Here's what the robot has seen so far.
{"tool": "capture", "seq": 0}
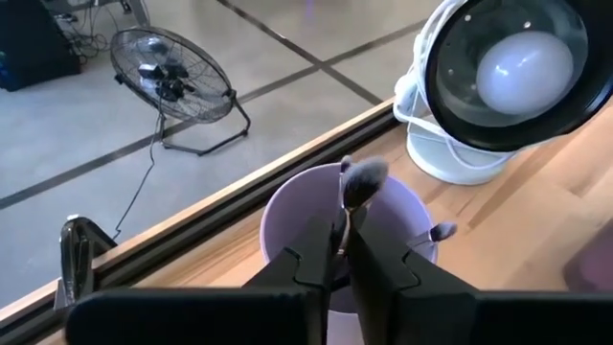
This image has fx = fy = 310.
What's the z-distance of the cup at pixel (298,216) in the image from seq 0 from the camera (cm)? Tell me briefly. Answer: Approximately 15.7 cm.
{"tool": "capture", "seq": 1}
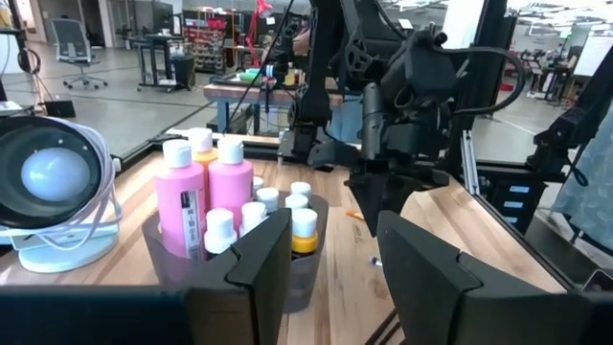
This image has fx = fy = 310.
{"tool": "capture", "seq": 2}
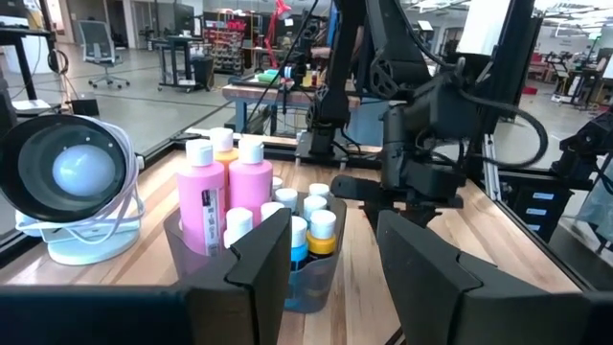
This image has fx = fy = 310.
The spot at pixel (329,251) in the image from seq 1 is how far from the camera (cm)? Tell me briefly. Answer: 44.5 cm from the camera.
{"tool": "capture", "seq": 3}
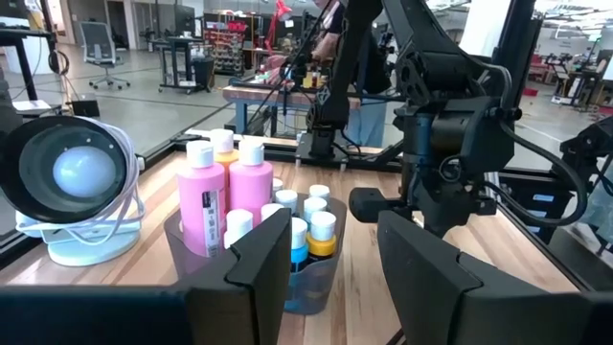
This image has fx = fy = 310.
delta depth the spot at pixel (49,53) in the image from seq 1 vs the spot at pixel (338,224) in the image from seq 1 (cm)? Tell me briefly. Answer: The spot at pixel (49,53) in the image from seq 1 is farther by 453.6 cm.
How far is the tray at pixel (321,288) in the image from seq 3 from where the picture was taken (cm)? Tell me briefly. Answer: Estimated at 32.8 cm.
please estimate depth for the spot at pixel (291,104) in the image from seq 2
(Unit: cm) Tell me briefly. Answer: 176.0 cm or so.
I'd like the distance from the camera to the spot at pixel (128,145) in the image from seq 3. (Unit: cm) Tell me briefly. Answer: Around 35.7 cm.
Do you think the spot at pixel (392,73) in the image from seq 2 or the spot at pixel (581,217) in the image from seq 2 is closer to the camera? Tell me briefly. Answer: The spot at pixel (392,73) in the image from seq 2, by the look of it.
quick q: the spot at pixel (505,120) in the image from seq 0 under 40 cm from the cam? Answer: Yes
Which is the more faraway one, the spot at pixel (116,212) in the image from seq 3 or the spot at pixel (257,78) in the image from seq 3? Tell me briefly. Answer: That's the spot at pixel (257,78) in the image from seq 3.
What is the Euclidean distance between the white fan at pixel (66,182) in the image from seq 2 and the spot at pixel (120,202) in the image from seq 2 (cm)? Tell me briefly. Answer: That's roughly 5.6 cm.
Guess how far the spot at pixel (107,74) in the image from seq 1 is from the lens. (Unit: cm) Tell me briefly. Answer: Close to 555.5 cm.
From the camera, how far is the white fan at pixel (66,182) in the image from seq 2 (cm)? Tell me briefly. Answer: Approximately 32.6 cm.
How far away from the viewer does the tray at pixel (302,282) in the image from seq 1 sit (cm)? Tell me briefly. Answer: Depth: 32.4 cm.
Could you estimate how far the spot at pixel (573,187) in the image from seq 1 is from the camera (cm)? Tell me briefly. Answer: The depth is 215.5 cm.
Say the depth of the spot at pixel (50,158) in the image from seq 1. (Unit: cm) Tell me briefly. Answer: 32.1 cm, roughly.
